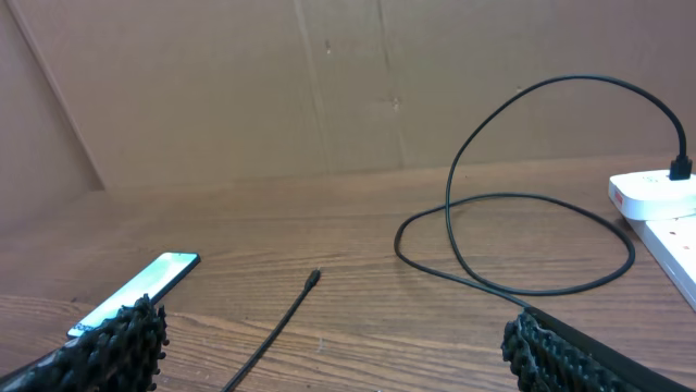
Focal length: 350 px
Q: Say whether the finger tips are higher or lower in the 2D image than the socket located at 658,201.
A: lower
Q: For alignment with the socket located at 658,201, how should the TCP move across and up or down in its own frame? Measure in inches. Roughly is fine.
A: right by 12 inches, down by 3 inches
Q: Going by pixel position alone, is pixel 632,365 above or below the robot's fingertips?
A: below
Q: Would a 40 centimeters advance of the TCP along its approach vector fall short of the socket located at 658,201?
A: no
